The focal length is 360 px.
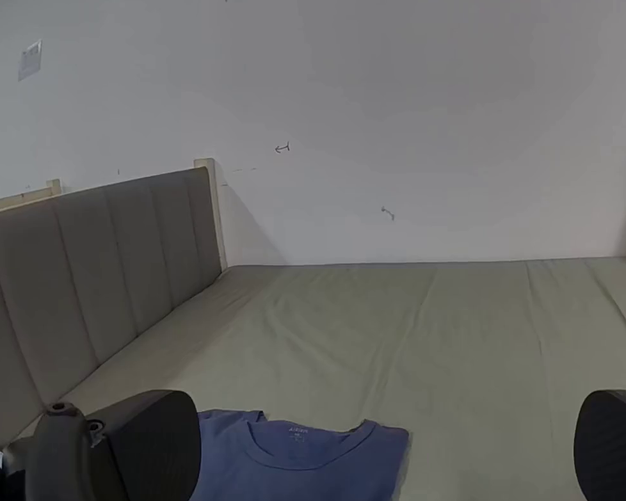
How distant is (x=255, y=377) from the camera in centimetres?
62.7

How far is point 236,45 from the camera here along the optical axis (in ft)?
3.543

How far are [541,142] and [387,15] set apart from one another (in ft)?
2.045

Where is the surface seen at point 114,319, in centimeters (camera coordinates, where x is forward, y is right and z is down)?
(74.5, -45.0, 15.5)

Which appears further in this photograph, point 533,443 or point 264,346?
point 264,346

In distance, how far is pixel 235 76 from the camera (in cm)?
111.0

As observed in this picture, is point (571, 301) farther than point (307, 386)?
Yes

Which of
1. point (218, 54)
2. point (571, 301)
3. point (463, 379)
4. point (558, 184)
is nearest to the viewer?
point (463, 379)

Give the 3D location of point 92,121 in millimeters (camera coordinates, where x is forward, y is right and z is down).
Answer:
(1301, -941, -507)

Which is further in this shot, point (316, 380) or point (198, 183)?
point (198, 183)

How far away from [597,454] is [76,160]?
177.7cm

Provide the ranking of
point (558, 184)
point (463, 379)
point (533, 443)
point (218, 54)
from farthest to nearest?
point (218, 54)
point (558, 184)
point (463, 379)
point (533, 443)

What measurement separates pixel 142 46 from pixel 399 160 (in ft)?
3.460

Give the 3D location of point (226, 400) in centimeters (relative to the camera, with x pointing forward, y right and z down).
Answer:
(57.1, -15.1, 24.7)

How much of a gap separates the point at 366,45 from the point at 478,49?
0.344 meters

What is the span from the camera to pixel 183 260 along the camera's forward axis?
102.0 centimetres

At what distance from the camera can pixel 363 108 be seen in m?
1.042

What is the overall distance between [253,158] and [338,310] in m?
0.602

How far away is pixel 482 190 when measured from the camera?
101.9 cm

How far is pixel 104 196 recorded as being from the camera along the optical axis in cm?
73.6

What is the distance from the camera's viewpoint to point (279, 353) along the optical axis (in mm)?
700

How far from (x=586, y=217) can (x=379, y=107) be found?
2.534 ft

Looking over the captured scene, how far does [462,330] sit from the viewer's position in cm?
69.2
